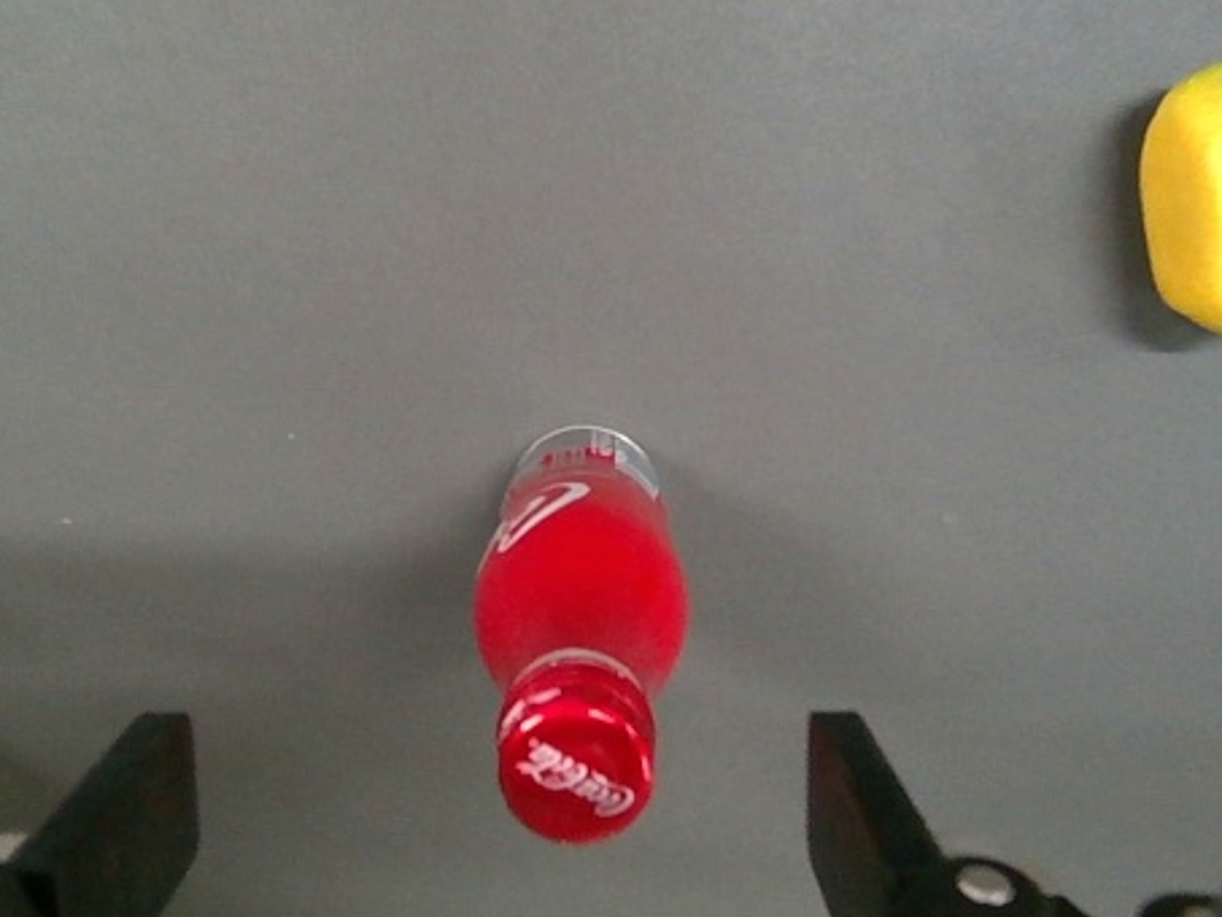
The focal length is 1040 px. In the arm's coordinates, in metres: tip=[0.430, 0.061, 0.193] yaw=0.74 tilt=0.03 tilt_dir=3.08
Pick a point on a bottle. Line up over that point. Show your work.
Bottle: pixel (581, 583)
Where the gripper would land: (518, 593)
Offset right in the picture ≈ 0.013 m
Offset up in the picture ≈ 0.001 m
Picture right, in the arm's axes = (cos(yaw), sin(yaw)) = (cos(0.74), sin(0.74)) = (0.738, 0.674)
Picture up, in the arm's axes = (-sin(yaw), cos(yaw)) = (-0.674, 0.738)
Move = offset right × picture right + offset up × picture up = 0.013 × (0.738, 0.674) + 0.001 × (-0.674, 0.738) = (0.009, 0.010) m
Goal = tip + move = (0.430, 0.061) + (0.009, 0.010) = (0.439, 0.071) m
Length of the move = √(0.009² + 0.010²) = 0.013 m
Lined up already (within 0.02 m)? 0.013 < 0.02, so yes
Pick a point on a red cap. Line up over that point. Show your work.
Red cap: pixel (575, 737)
Where the gripper would land: (518, 593)
Offset right in the picture ≈ 0.012 m
Offset up in the picture ≈ -0.010 m
Picture right, in the arm's axes = (cos(yaw), sin(yaw)) = (cos(0.74), sin(0.74)) = (0.738, 0.674)
Picture up, in the arm's axes = (-sin(yaw), cos(yaw)) = (-0.674, 0.738)
Move = offset right × picture right + offset up × picture up = 0.012 × (0.738, 0.674) + (-0.010) × (-0.674, 0.738) = (0.016, 0.001) m
Goal = tip + move = (0.430, 0.061) + (0.016, 0.001) = (0.446, 0.062) m
Length of the move = √(0.016² + 0.001²) = 0.016 m
Lined up already (within 0.02 m)? 0.016 < 0.02, so yes
